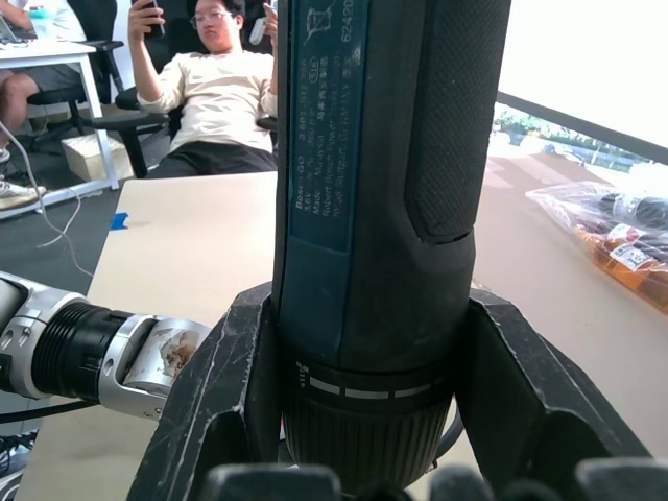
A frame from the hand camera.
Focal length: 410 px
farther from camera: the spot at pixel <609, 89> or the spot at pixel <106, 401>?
the spot at pixel <609, 89>
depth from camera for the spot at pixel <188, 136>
54.7 inches
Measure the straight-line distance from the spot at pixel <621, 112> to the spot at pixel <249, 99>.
44.6 inches
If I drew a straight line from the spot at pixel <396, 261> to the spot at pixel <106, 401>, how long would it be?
8.8 inches
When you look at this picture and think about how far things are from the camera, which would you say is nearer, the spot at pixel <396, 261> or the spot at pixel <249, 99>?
the spot at pixel <396, 261>
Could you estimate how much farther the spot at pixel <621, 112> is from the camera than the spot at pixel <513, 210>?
9.6 inches
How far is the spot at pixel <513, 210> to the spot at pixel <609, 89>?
19.7 inches
